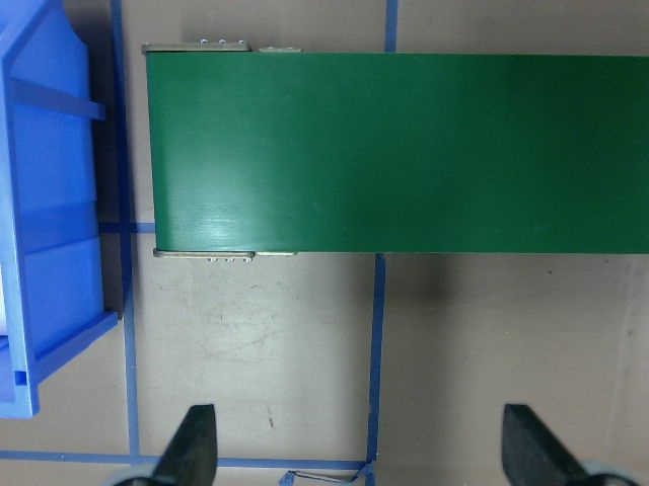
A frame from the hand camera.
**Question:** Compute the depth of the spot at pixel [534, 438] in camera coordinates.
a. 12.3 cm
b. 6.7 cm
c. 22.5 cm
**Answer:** a.

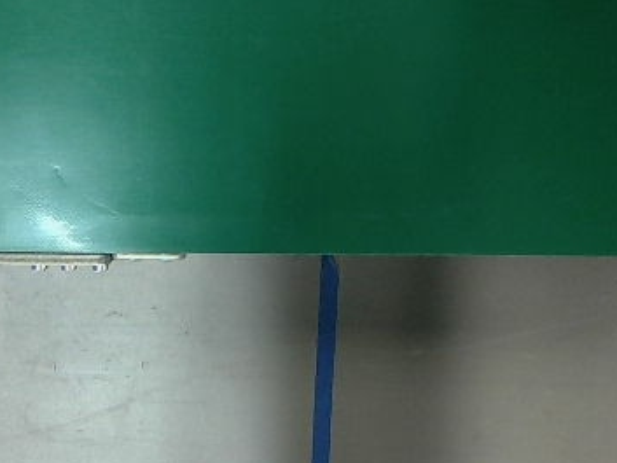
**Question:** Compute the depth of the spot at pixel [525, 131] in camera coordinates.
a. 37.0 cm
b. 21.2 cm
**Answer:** a.

